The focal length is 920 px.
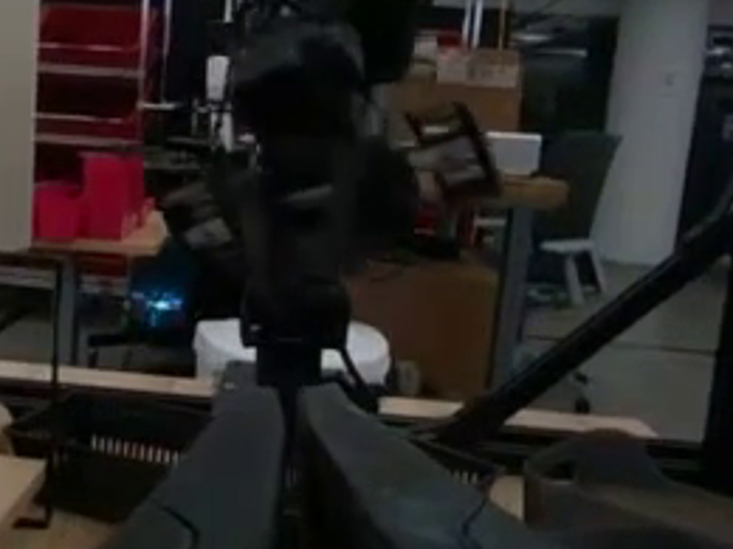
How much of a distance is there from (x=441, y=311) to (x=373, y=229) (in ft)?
7.298

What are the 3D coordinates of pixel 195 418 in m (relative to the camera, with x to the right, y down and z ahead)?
(-0.149, 0.125, 0.780)

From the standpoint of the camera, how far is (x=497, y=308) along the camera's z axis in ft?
8.912

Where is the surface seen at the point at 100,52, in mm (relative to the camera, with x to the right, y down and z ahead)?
(-1079, -903, 3583)

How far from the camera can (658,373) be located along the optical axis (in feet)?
12.948

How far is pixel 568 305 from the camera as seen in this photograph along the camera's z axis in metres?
3.715

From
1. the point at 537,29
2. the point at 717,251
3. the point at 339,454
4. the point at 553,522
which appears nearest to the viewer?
the point at 339,454

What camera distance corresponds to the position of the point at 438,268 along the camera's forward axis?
2689 millimetres

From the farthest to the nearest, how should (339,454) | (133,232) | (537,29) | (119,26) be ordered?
(537,29), (119,26), (133,232), (339,454)

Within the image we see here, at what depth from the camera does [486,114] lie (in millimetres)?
2612

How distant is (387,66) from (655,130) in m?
4.707

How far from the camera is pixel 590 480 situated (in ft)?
2.134

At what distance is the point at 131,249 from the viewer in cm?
221.8

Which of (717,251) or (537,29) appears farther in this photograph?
(537,29)

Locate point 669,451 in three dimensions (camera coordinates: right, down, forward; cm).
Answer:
(25.5, 15.3, 83.1)

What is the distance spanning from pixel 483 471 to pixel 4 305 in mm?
3528

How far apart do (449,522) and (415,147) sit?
43.1cm

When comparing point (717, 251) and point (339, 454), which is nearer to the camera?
point (339, 454)

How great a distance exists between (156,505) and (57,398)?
30.00 inches

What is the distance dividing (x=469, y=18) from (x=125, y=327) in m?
2.557

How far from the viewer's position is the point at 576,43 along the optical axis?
196.04 inches

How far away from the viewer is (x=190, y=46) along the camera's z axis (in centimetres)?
384.0
